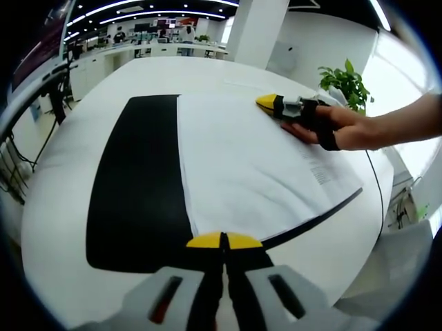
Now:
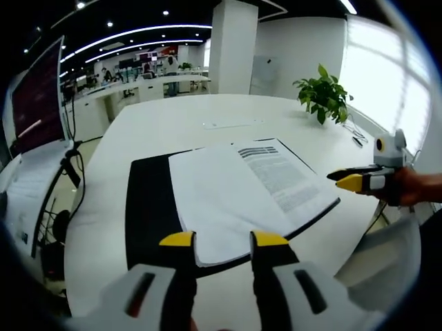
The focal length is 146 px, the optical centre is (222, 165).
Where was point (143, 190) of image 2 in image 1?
[136, 126]
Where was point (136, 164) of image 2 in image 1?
[134, 100]
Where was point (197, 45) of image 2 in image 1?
[218, 20]
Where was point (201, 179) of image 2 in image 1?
[217, 124]
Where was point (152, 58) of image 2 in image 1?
[170, 25]
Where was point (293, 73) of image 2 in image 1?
[313, 66]
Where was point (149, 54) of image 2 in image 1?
[168, 20]
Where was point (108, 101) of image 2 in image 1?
[117, 60]
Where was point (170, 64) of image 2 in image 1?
[188, 33]
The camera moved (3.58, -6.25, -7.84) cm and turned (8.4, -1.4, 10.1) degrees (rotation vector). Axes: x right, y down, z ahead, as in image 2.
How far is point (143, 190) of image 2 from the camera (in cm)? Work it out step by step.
In image 1: (136, 126)
Lens distortion: too large to triangulate
Depth by eye ≈ 28.1 cm
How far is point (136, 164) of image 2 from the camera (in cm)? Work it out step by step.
In image 1: (134, 100)
Lens distortion: too large to triangulate
Depth by eye ≈ 34.5 cm
